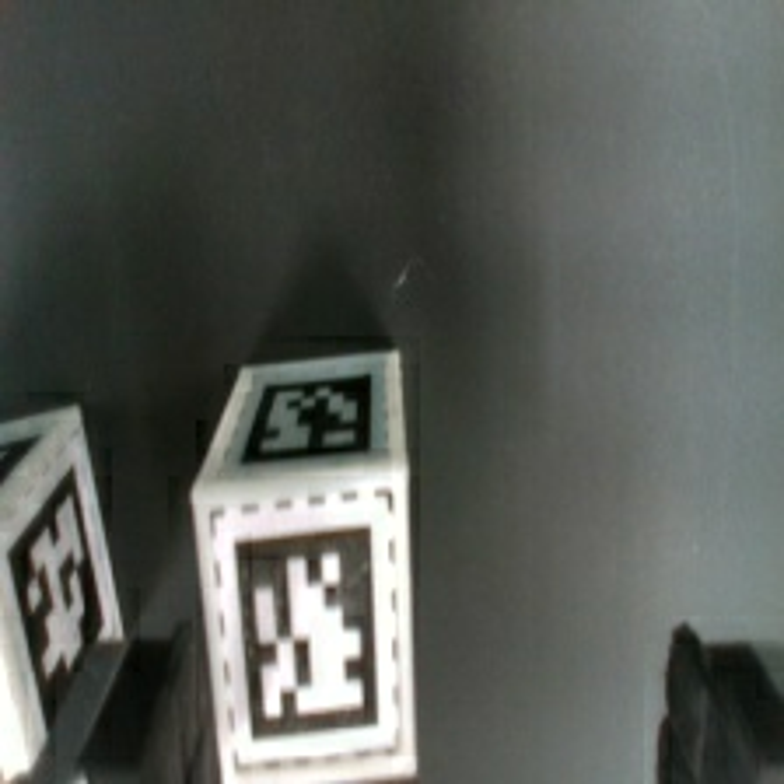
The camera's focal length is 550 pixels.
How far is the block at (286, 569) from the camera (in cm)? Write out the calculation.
Physical span ≈ 3.0 cm
Edges: (202, 572), (409, 567)
Apparent span = √((409 − 202)² + (572 − 567)²) = 207 px
Distance from the camera = focal length × physical span ÷ apparent span = 550 × 3.0 ÷ 207 = 8.0 cm
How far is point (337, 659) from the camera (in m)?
0.085
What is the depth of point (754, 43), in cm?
10.0
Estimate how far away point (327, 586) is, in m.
0.083
